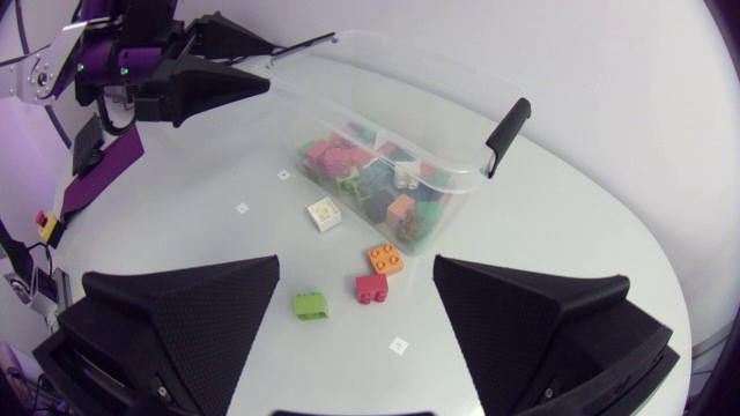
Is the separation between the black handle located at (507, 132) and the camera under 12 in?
yes

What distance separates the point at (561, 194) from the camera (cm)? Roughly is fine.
36 cm, roughly.

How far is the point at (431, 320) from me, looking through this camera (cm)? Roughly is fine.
It's roughly 26 cm from the lens.

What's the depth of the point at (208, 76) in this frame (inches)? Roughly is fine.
It's roughly 6 in from the lens.

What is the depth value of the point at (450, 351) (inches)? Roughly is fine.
Close to 9 in.

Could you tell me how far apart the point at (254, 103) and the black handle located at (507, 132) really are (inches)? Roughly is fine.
I get 22 in.

